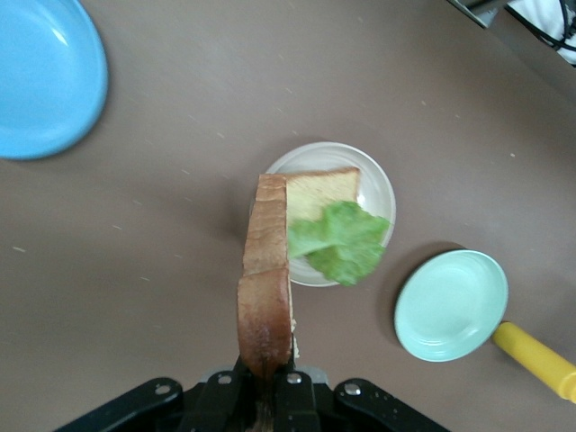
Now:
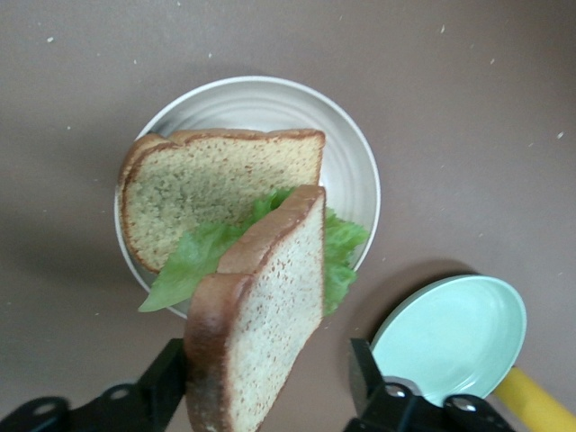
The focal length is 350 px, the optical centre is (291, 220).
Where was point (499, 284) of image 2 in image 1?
[482, 256]
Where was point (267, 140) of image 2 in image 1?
[328, 175]
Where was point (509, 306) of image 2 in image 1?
[493, 272]
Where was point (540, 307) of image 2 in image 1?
[520, 275]
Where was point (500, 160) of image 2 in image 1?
[472, 174]
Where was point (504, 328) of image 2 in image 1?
[492, 289]
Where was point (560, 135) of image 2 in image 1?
[512, 155]
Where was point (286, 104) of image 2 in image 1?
[337, 155]
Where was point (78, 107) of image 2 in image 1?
[230, 165]
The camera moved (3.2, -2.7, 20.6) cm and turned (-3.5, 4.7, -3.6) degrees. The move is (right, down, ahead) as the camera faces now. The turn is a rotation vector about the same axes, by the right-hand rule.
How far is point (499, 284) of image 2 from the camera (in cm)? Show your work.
Match in image 1: (482, 256)
Lens distortion: small
Corrected for the turn = (482, 256) rotated by (3.5, -4.7, 3.6) degrees = (444, 244)
Parallax in x = 444 - 499 = -55 px
Pixels from centre = 444 - 291 = 153 px
Depth = (focal length · move right - pixels from centre · move ahead) / parallax = (350 · 3.2 - 153 · 20.6) / (-55) = (1120 - 3151.8) / (-55) = -2031.8 / (-55) = 36.9 cm
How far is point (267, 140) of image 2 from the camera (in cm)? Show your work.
Match in image 1: (328, 175)
Lens distortion: small
Corrected for the turn = (328, 175) rotated by (3.5, -4.7, 3.6) degrees = (303, 155)
Parallax in x = 303 - 267 = 36 px
Pixels from centre = 303 - 291 = 12 px
Depth = (focal length · move right - pixels from centre · move ahead) / parallax = (350 · 3.2 - 12 · 20.6) / 36 = (1120 - 247.2) / 36 = 872.8 / 36 = 24.2 cm
